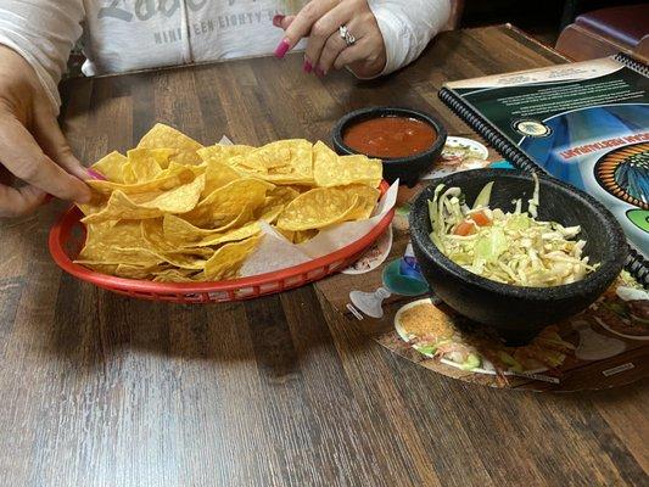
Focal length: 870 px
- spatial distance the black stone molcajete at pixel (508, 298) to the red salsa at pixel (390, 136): 0.270 metres.
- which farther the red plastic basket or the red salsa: The red salsa.
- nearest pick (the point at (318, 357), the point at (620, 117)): The point at (318, 357).
